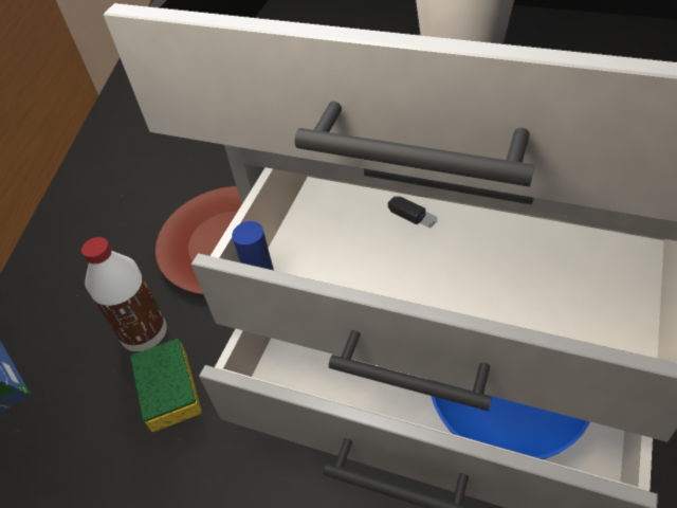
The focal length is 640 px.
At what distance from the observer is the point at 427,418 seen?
0.613 metres

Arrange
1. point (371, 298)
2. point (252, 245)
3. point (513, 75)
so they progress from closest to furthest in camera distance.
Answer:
point (513, 75) < point (371, 298) < point (252, 245)

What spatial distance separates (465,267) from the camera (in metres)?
0.594

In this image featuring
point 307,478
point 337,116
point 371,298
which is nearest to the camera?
point 337,116

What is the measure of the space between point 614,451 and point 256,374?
0.347 metres

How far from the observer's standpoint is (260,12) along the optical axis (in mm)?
518

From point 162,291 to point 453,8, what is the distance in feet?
2.128

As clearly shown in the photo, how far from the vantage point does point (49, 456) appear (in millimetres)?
758

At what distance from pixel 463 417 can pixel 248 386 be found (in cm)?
20.5

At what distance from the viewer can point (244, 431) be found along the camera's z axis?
0.755 metres

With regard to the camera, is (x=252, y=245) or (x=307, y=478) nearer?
(x=252, y=245)

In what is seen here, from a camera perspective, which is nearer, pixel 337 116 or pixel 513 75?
pixel 513 75

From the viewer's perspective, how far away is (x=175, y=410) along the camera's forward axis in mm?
748

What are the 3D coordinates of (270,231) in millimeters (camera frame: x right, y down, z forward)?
(-67, -22, 630)

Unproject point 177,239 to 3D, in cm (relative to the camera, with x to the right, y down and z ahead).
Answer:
(-24.0, -2.1, 95.6)

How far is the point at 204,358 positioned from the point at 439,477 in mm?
381

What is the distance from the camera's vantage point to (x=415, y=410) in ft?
2.032

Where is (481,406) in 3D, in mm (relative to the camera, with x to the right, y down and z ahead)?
(102, 109, 456)

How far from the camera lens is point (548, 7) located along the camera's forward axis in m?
0.481

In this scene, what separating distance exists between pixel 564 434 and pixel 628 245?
0.601ft

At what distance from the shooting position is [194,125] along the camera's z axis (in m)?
0.410

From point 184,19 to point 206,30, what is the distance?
0.015 m

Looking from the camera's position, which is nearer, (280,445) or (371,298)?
(371,298)
